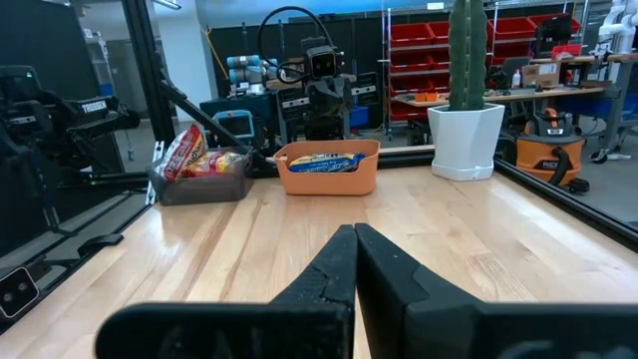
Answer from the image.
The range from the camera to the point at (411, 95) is 11 ft.
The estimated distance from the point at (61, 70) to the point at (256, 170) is 10 ft.
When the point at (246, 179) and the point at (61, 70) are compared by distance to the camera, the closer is the point at (246, 179).
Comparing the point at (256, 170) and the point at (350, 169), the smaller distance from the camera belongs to the point at (350, 169).
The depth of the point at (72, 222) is 9 ft.
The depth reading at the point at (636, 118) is 10 ft.
